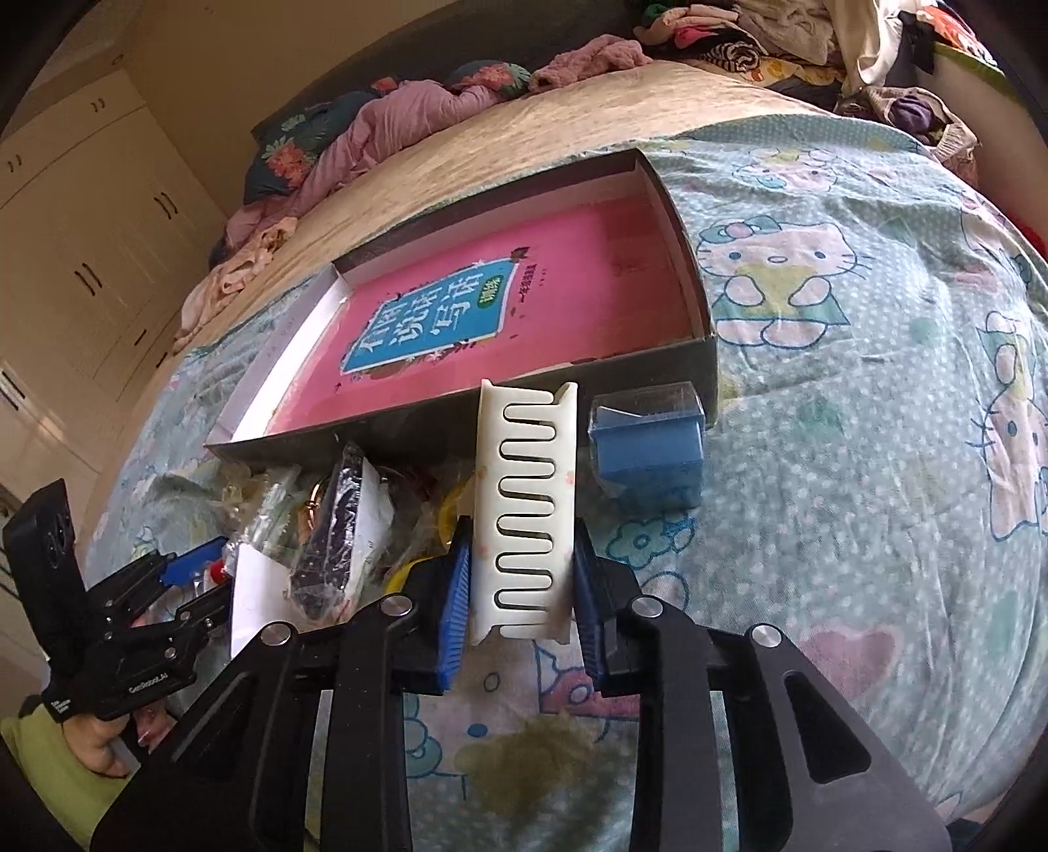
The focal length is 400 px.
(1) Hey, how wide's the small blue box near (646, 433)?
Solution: Looks like 1.2 inches.
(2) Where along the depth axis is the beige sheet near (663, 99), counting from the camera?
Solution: The beige sheet near (663, 99) sits about 19.5 inches away.
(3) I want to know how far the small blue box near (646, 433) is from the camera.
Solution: Approximately 4.1 inches.
